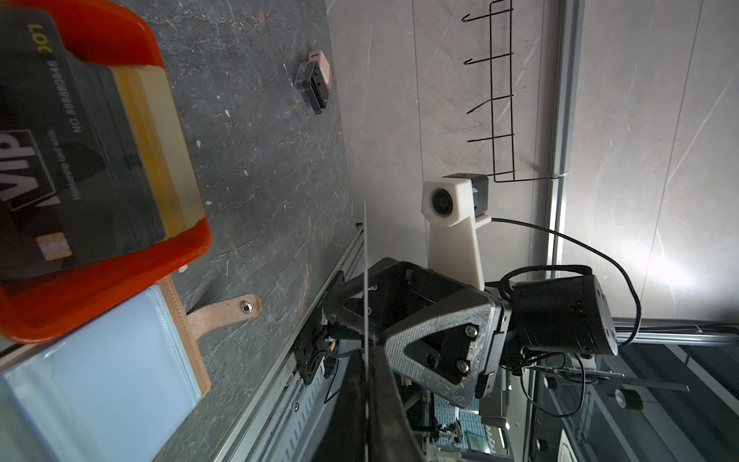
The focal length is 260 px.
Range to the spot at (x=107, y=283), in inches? roughly 5.2 inches
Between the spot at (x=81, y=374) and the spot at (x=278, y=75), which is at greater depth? the spot at (x=278, y=75)
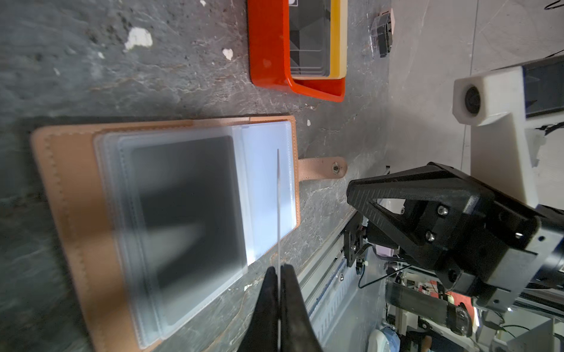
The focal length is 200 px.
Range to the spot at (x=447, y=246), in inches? roughly 5.9 inches
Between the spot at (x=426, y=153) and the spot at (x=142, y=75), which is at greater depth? the spot at (x=426, y=153)
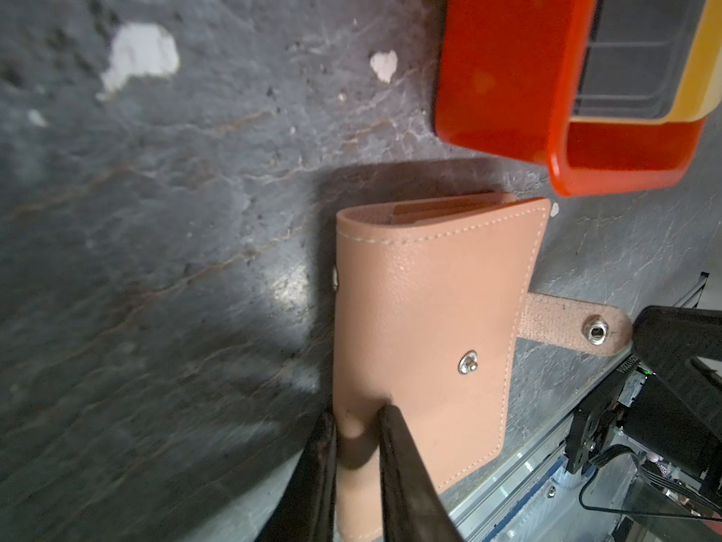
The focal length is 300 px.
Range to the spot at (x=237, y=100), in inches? roughly 2.3 inches
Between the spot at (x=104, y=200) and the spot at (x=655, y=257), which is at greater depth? the spot at (x=655, y=257)
